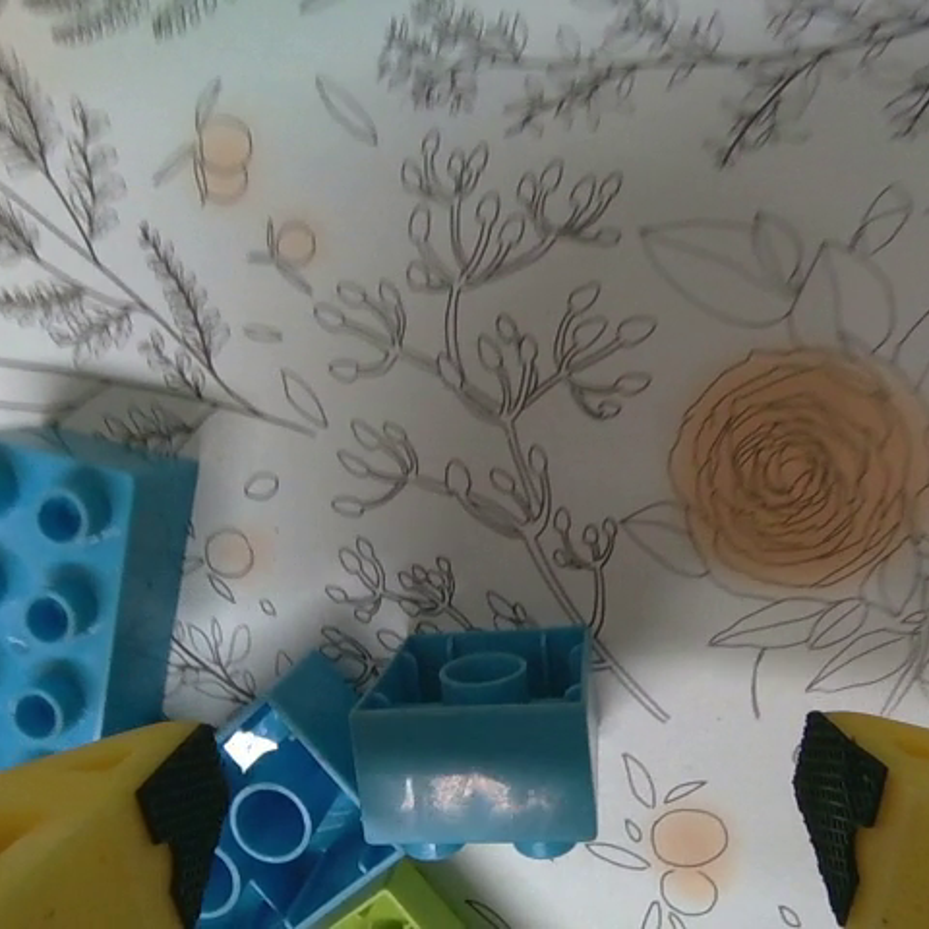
Q1. how do i move the hand so it points straight at the lime green lego, left/right and up/down
A1. left: 18 mm, down: 48 mm

Q2. Give me the in-plane correction for aiming the gripper at the blue brick at pixel (55, 585).
A2. left: 70 mm, up: 6 mm

Q3. How much more forward travel do the fingers need to be level with the lime green lego?
A3. approximately 15 mm

Q4. How far is the blue brick at pixel (55, 585) in front of your fingers, counting only the direction they point?
A4. approximately 28 mm

